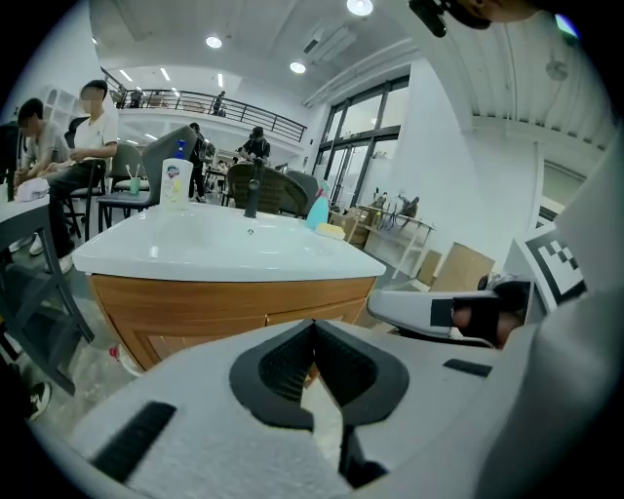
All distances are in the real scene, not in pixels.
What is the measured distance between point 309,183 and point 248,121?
5.424 meters

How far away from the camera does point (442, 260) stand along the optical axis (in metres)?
1.640

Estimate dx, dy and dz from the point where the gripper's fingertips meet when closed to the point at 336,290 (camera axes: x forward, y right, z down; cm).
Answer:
(19.9, 4.6, 4.1)

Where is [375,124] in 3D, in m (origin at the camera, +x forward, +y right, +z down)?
(2.821, 1.576, -3.027)

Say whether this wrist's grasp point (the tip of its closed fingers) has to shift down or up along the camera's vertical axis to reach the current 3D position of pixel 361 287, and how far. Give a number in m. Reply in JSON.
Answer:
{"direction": "down", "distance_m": 0.050}

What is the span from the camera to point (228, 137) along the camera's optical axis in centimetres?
415.7

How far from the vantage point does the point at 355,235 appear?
2465 mm

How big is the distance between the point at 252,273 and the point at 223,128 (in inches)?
250.15

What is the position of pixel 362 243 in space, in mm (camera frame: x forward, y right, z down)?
(2607, 924, -74)

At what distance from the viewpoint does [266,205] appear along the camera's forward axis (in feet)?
2.485

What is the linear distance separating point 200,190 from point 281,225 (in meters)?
3.148

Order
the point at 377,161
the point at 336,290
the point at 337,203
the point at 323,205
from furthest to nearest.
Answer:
the point at 337,203 → the point at 377,161 → the point at 323,205 → the point at 336,290

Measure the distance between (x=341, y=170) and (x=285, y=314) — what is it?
445.8cm

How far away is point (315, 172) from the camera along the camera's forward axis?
510.4 cm

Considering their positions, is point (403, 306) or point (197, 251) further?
point (197, 251)

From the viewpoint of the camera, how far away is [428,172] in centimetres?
180.2

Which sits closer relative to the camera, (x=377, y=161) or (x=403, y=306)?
(x=403, y=306)

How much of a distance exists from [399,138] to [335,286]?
3.270 metres

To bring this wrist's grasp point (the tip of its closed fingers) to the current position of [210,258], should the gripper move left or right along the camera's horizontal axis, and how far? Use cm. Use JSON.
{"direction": "left", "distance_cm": 15.1}

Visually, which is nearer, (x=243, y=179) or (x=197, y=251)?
(x=197, y=251)

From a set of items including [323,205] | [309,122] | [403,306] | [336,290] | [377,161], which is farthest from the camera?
[309,122]

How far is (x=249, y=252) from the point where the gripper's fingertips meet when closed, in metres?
0.176

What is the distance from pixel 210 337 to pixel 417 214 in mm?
2625

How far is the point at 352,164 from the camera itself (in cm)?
360.5

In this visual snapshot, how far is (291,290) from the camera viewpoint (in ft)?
0.806

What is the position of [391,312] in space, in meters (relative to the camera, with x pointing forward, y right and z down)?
(0.107, 0.066, 0.054)

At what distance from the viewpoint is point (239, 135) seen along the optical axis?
167.86 inches
